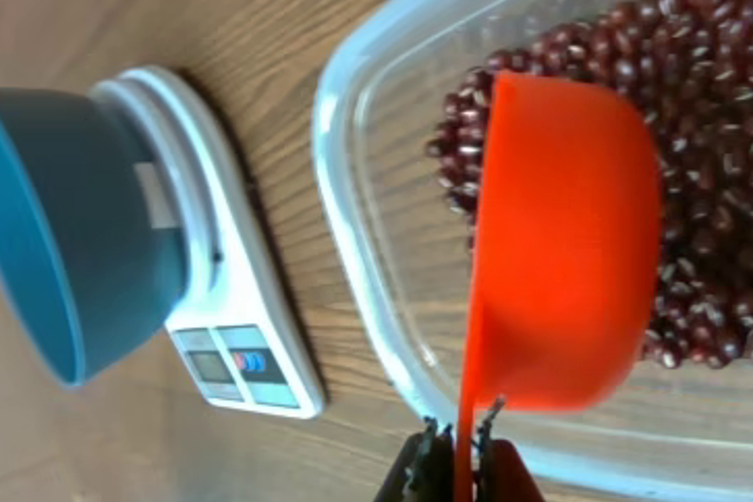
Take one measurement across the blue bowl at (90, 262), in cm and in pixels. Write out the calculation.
Actual size ≈ 13.8 cm
Opposite edges: (25, 90), (126, 351)
Apparent size = √((126 - 25)² + (351 - 90)²) = 280 px
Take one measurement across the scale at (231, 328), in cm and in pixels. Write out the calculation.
Actual size ≈ 21.5 cm
Opposite edges: (137, 69), (263, 412)
Apparent size = √((263 - 137)² + (412 - 69)²) = 365 px
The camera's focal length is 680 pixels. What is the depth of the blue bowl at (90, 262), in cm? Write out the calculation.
Depth = focal length · actual size / apparent size = 680 · 13.8 / 280 = 33.5 cm
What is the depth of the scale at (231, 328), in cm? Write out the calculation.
Depth = focal length · actual size / apparent size = 680 · 21.5 / 365 = 40.1 cm
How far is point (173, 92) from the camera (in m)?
0.362
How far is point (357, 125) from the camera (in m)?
0.180
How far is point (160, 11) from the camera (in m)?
0.391
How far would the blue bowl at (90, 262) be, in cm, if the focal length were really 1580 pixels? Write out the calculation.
Depth = focal length · actual size / apparent size = 1580 · 13.8 / 280 = 77.9 cm
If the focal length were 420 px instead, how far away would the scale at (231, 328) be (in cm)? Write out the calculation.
Depth = focal length · actual size / apparent size = 420 · 21.5 / 365 = 24.7 cm
